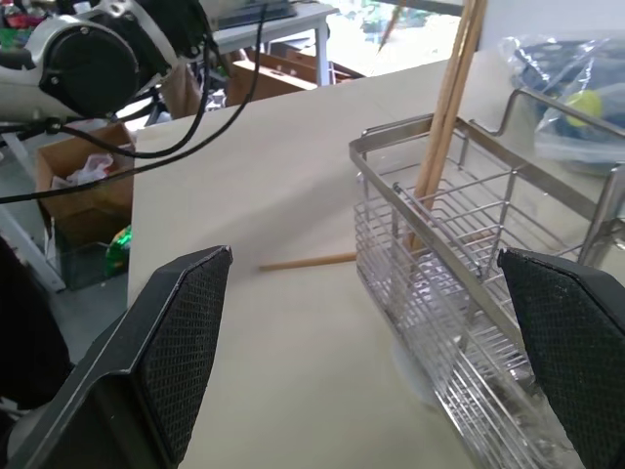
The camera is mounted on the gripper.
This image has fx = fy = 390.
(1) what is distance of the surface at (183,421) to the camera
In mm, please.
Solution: The camera sees the surface at (183,421) at a depth of 68 millimetres.
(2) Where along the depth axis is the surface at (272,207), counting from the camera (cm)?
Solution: The surface at (272,207) has a depth from the camera of 44.7 centimetres.
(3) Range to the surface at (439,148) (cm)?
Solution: The estimated depth of the surface at (439,148) from the camera is 26.4 centimetres.
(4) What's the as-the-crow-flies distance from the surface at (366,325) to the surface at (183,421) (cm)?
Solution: The surface at (183,421) lies at a distance from the surface at (366,325) of about 25.8 centimetres.
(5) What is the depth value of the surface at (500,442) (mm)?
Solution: Along the camera's viewing axis, the surface at (500,442) is 201 millimetres out.
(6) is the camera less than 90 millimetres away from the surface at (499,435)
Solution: no
